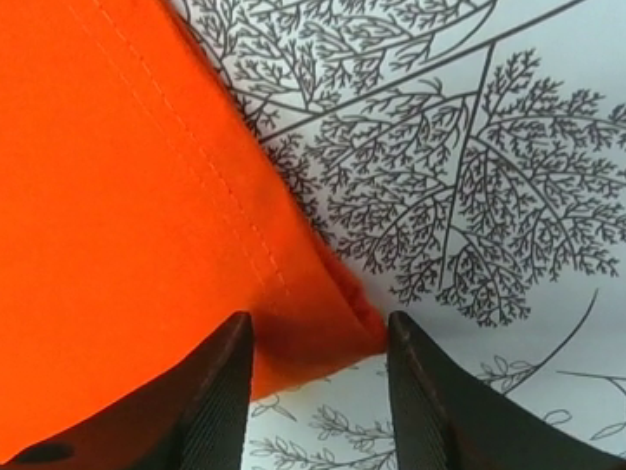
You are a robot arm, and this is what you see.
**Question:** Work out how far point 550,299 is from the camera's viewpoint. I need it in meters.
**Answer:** 0.139 meters.

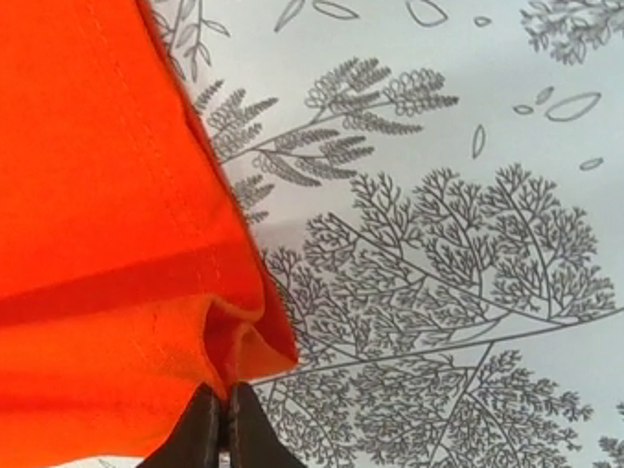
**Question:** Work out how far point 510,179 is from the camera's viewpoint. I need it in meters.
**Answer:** 0.177 meters.

